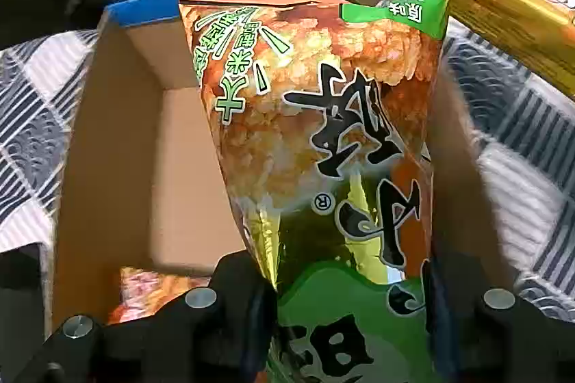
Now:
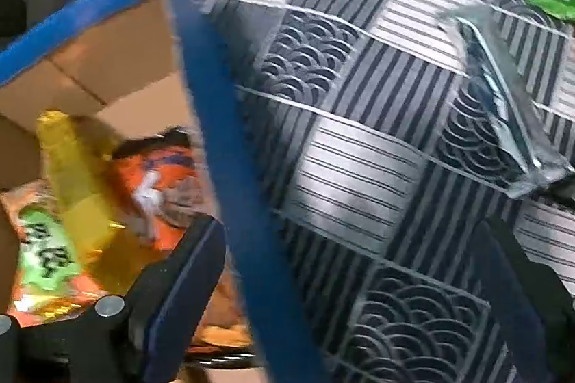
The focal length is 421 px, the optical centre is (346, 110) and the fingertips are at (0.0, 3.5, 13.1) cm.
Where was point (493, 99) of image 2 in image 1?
out of view
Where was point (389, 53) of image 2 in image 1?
[543, 105]
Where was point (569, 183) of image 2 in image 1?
out of view
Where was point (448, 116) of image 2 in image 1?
out of view
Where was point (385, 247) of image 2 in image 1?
[532, 262]
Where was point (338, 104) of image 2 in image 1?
[506, 137]
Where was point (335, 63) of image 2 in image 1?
[499, 100]
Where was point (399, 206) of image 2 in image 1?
[545, 232]
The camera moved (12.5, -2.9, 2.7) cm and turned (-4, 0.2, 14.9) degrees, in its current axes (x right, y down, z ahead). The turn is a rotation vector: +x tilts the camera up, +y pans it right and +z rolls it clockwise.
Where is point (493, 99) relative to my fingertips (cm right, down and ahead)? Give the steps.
Same point in image 1: out of view, so can't triangulate
Depth ~ 26.6 cm
Right of the camera ~ 9.7 cm
Down from the camera ~ -0.7 cm
From the fingertips = (right, down, depth) - fingertips = (9.7, -0.7, 26.6) - (0.0, 3.5, 13.1) = (9.7, -4.2, 13.5) cm
If I closed now, would that point be between the fingertips? no
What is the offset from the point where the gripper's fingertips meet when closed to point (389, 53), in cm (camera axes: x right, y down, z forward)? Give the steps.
Same point in image 1: (543, 105)
Lens distortion: too large to triangulate
Depth ~ 30.1 cm
Right of the camera = (x - centre x) * depth / focal length = (389 - 346) * 30.1 / 421 = 3.1 cm
Down from the camera = (y - centre y) * depth / focal length = (53 - 110) * 30.1 / 421 = -4.1 cm
From the fingertips = (right, down, depth) - fingertips = (3.1, -4.1, 30.1) - (0.0, 3.5, 13.1) = (3.1, -7.6, 17.0) cm
If I closed now, would that point be between the fingertips? no
